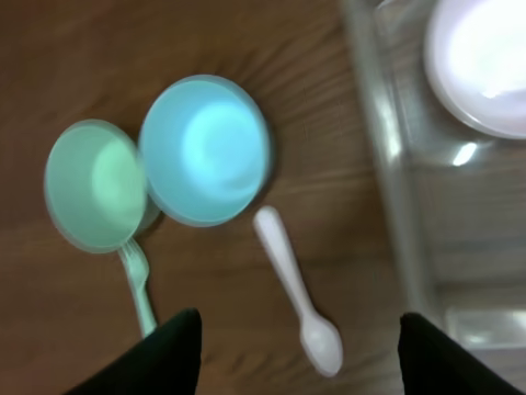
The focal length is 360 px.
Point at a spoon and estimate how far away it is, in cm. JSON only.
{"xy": [320, 339], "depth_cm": 32.2}
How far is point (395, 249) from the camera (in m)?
0.298
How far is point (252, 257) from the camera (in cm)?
33.9
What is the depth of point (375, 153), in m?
0.295
